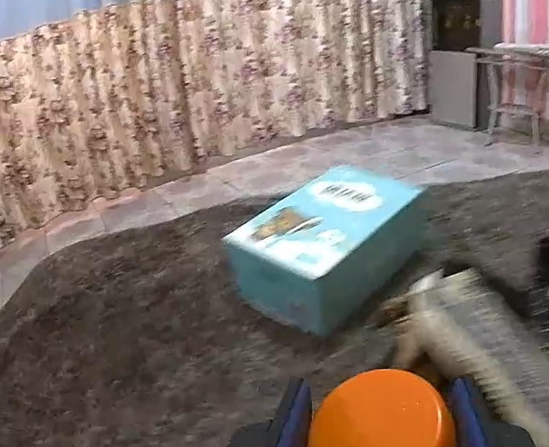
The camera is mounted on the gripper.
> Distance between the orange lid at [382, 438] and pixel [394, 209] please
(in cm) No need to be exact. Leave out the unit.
17
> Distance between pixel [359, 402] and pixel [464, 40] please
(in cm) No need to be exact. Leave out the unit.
277
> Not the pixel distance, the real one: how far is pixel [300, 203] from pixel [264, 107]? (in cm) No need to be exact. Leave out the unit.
225
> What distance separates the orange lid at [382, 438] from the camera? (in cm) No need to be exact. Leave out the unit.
10
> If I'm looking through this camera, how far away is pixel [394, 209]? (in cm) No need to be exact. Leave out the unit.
25
